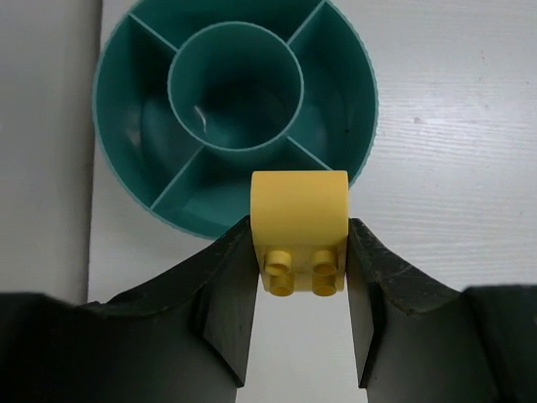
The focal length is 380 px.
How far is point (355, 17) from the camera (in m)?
0.311
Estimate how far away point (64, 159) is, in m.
0.278
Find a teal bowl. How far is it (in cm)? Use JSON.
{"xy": [233, 75], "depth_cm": 24.7}
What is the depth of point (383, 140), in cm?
30.7
